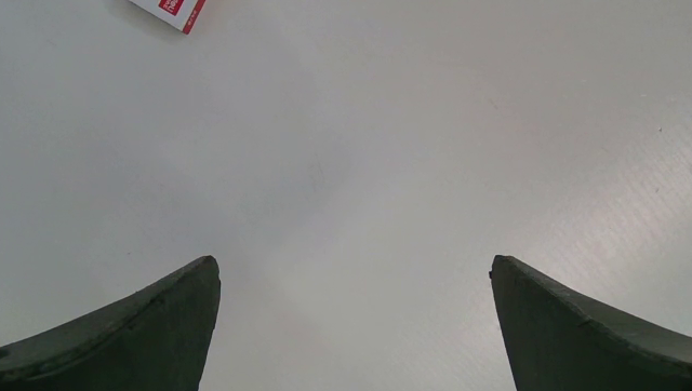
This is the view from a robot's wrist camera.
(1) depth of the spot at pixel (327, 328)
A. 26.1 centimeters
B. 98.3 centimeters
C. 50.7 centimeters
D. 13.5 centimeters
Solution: A
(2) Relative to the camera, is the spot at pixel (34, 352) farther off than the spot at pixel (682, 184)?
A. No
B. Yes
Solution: A
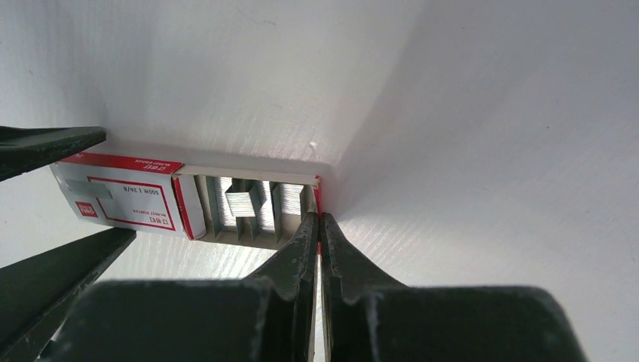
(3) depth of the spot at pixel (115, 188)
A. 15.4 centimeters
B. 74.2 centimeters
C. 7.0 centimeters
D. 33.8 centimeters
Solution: A
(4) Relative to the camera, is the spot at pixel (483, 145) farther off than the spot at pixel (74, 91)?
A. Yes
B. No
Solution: B
